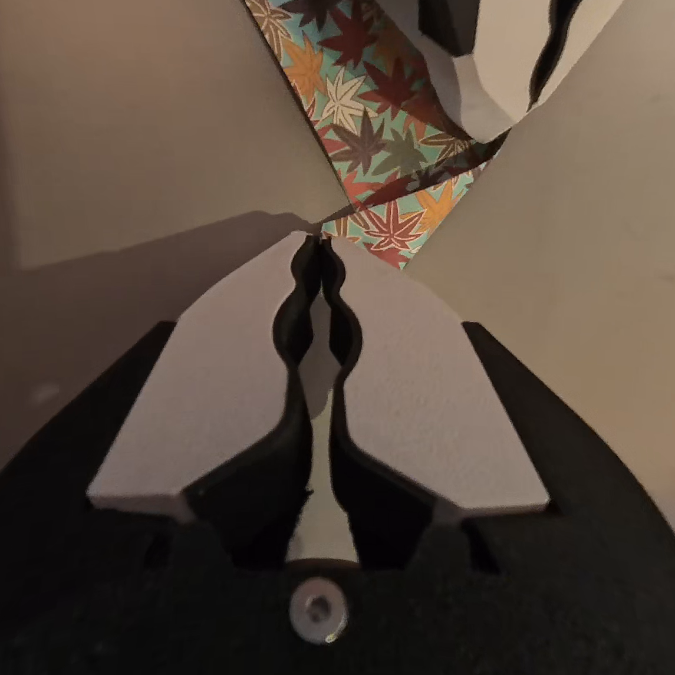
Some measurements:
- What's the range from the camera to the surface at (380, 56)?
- Maybe 13.2 centimetres.
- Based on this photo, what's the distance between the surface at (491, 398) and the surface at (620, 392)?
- The distance is about 14.5 centimetres.
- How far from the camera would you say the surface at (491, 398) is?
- Somewhere near 8.1 centimetres.
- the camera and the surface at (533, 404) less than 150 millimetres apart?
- Yes
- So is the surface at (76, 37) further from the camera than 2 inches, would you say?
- Yes
